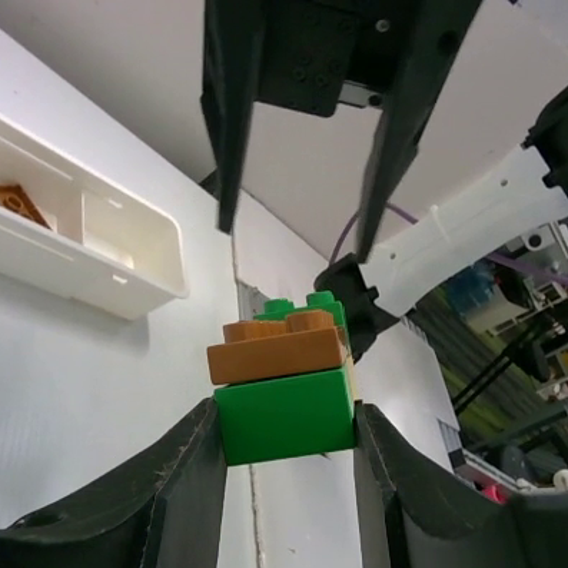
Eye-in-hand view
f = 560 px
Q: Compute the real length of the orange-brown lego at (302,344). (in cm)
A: 3.3 centimetres.
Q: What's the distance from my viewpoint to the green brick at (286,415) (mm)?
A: 134 millimetres.
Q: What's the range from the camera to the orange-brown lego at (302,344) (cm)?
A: 13.4 centimetres.
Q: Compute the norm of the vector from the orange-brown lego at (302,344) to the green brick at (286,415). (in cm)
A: 1.7 centimetres.
